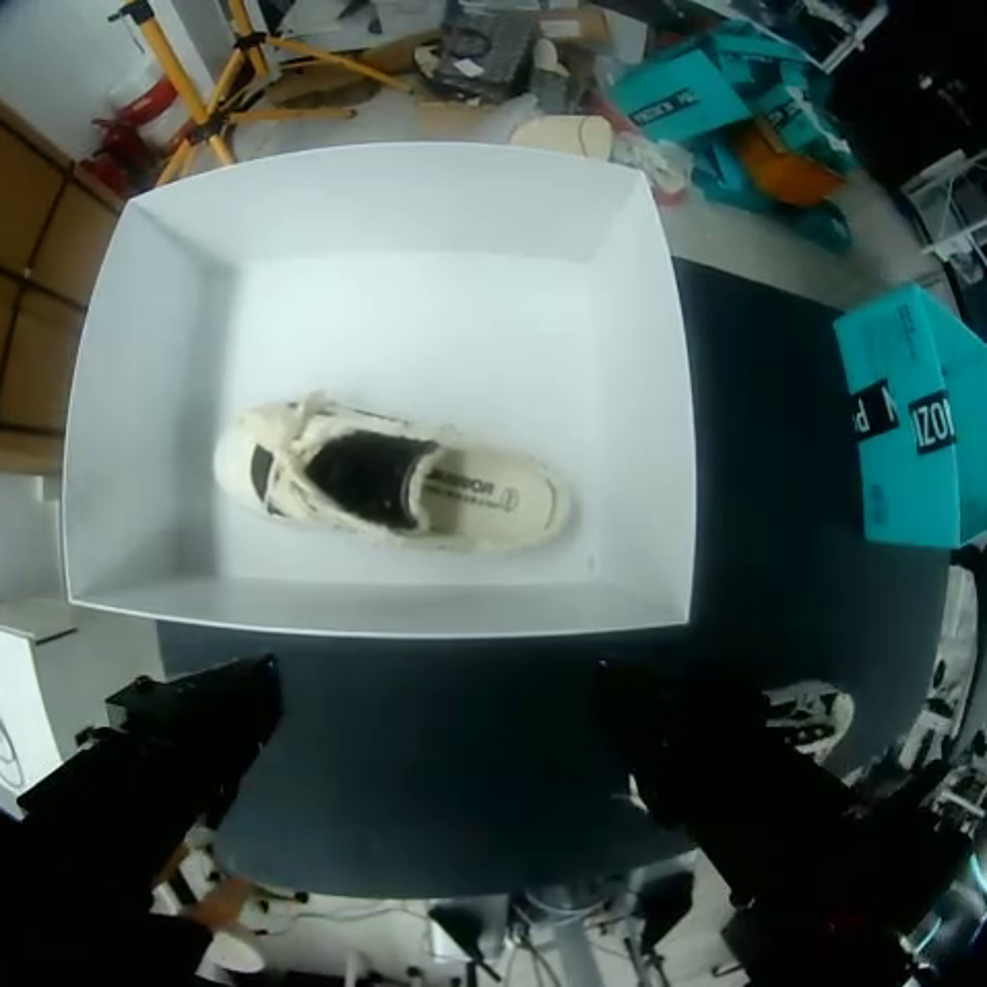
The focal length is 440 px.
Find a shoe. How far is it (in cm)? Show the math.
Location: (323, 463)
Edges: (377, 540), (406, 421)
Size in pixels = sqrt((406 - 377)**2 + (540 - 421)**2) = 122 px
Actual size ~ 7.4 cm
Distance from the camera = focal length * actual size / size in pixels = 440 * 7.4 / 122 = 26.7 cm
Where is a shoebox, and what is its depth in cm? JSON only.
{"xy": [376, 277], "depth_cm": 34.2}
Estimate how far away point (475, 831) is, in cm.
34.5
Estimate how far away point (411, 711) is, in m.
0.34
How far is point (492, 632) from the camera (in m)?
0.21
